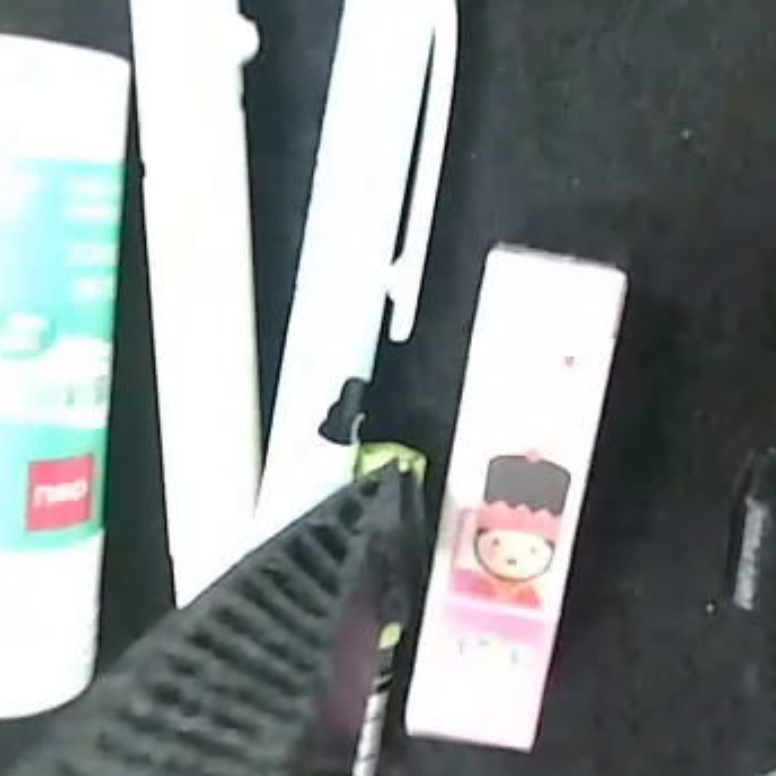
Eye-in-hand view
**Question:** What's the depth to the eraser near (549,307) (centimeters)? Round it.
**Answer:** 12 cm

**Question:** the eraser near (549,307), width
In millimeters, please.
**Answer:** 16 mm

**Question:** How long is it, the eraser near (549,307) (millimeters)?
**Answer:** 60 mm

